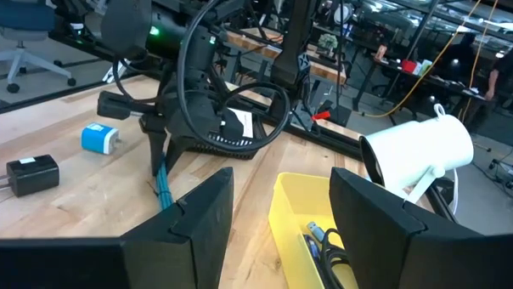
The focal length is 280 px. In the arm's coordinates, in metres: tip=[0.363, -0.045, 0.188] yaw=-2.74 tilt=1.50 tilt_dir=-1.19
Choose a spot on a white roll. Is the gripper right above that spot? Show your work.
White roll: pixel (416, 153)
Spot straight below the gripper: below the picture
Offset right in the picture: about 0.270 m
Offset up in the picture: about 0.294 m
Picture right, in the arm's axes = (cos(yaw), sin(yaw)) = (cos(-2.74), sin(-2.74)) = (-0.920, -0.391)
Picture up, in the arm's axes = (-sin(yaw), cos(yaw)) = (0.391, -0.920)
Move = offset right * picture right + offset up * picture up = 0.270 * (-0.920, -0.391) + 0.294 * (0.391, -0.920) = (-0.133, -0.376) m
Goal = tip + move = (0.363, -0.045) + (-0.133, -0.376) = (0.230, -0.421) m
Distance to move = sqrt((-0.133)^2 + (-0.376)^2) = 0.399 m
Lined up (within 0.02 m)? 0.399 >= 0.02, so no
